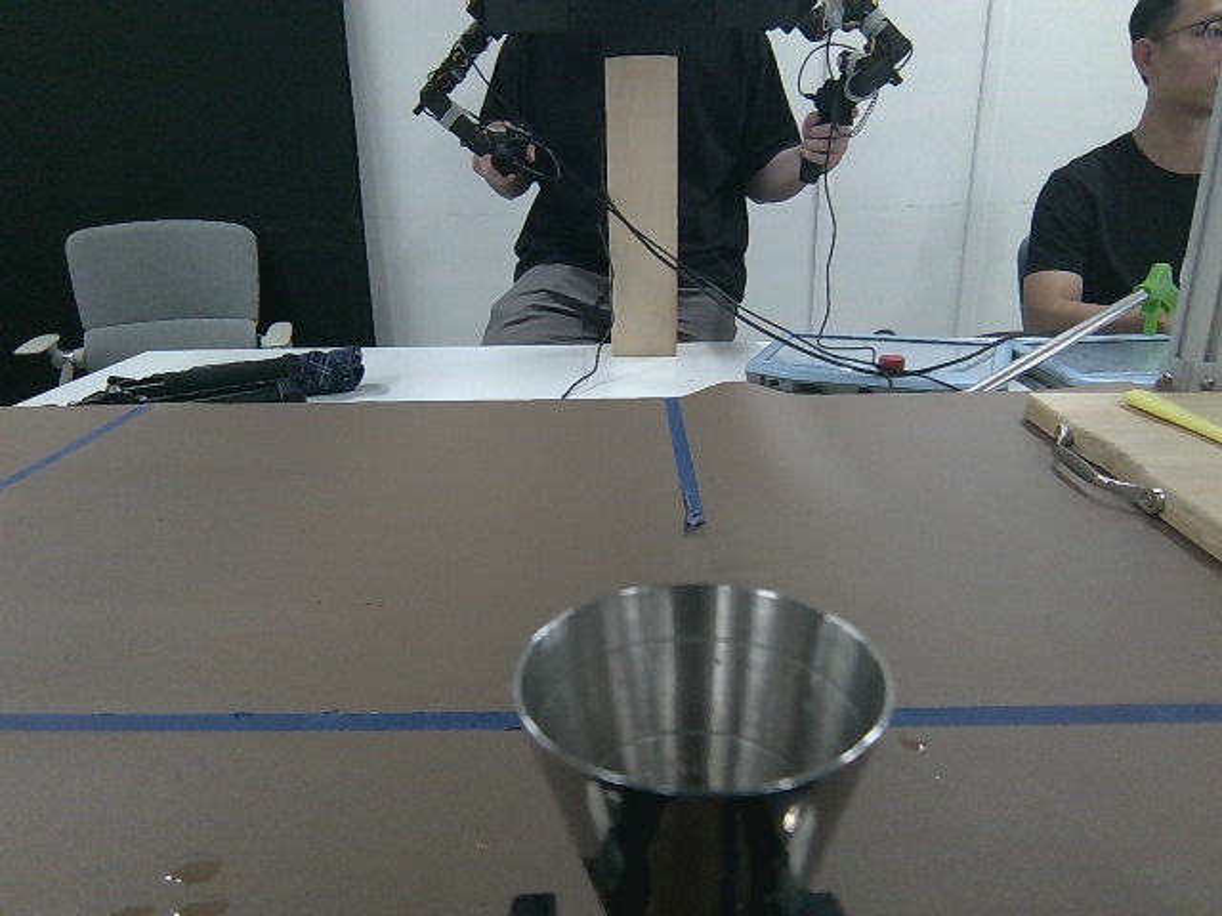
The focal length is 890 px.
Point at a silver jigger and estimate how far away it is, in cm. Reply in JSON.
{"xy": [701, 720], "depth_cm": 13.8}
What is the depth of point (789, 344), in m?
1.166
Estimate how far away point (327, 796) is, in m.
0.266
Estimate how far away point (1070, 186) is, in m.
1.611
